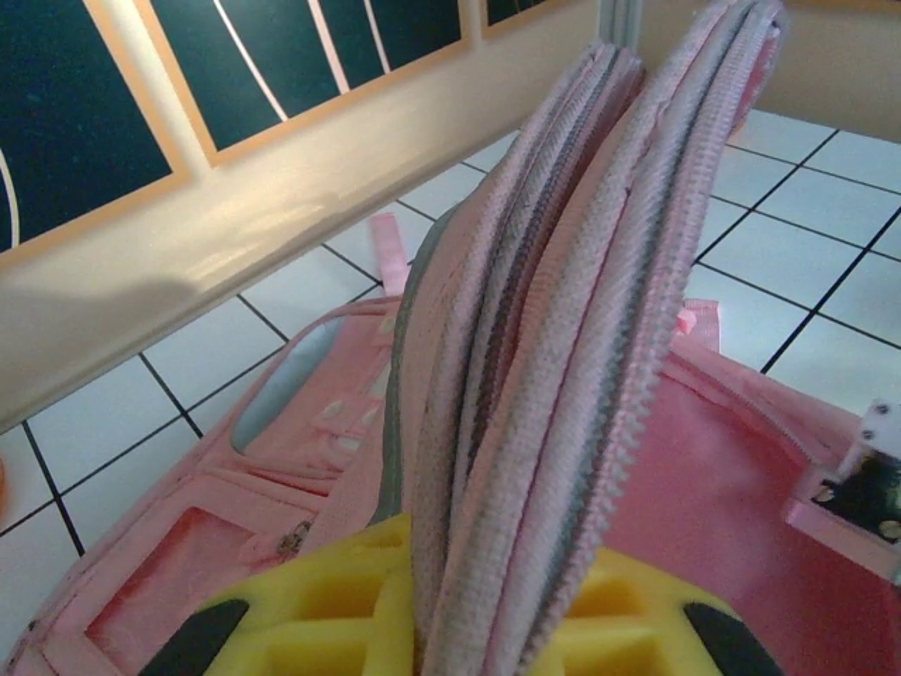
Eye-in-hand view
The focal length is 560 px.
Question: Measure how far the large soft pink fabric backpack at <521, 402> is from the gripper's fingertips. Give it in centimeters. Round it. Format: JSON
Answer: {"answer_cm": 5}

